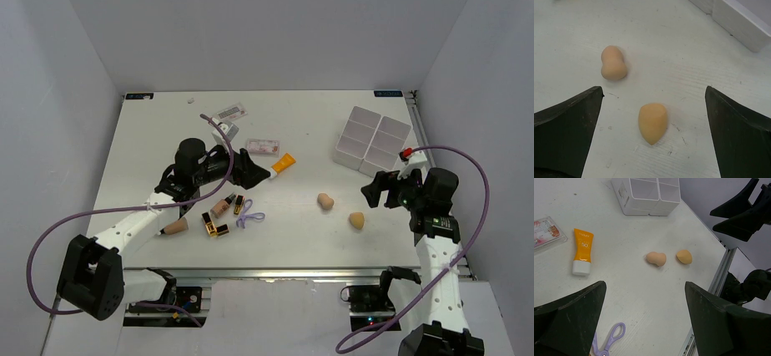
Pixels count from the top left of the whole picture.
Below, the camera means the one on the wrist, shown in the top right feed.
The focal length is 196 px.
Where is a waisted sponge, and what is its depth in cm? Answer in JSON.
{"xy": [613, 63], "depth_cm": 29.0}
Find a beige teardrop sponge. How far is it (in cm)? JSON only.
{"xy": [652, 123], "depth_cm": 26.2}
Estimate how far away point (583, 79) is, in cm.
33.0
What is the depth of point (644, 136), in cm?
27.0
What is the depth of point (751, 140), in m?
0.07
